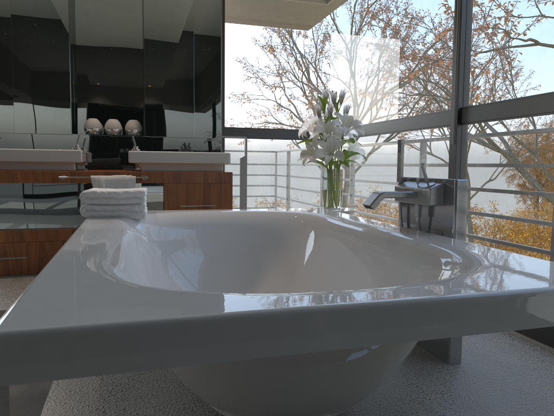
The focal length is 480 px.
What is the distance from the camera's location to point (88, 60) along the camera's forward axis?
391 centimetres

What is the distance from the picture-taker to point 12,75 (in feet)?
11.7

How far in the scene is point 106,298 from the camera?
0.91 meters

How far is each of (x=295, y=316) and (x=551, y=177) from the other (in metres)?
13.2

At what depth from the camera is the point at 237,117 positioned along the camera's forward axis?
653 centimetres

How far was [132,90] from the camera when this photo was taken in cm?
403

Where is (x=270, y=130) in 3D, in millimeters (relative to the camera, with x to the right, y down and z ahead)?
(-59, -636, 4190)

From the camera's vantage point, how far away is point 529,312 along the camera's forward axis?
39.8 inches

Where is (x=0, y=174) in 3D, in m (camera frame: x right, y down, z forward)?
(-1.83, -0.19, 3.18)

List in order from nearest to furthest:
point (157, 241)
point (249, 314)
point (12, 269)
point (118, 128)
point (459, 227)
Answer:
point (249, 314)
point (459, 227)
point (157, 241)
point (12, 269)
point (118, 128)

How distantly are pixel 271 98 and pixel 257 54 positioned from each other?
0.63 metres

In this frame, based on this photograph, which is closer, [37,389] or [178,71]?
[37,389]

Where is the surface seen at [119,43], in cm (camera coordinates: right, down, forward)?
(-130, -132, 397)

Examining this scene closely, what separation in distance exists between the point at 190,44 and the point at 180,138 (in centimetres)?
76

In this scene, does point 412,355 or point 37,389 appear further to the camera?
point 412,355

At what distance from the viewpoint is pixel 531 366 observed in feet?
6.04

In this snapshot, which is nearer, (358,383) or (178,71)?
(358,383)

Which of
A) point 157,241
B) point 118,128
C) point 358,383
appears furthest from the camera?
point 118,128

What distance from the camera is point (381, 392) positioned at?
1622mm

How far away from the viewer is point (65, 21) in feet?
11.9

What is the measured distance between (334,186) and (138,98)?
6.46 feet

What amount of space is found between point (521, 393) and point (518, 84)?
2711 millimetres

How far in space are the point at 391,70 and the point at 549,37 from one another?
66.9 feet
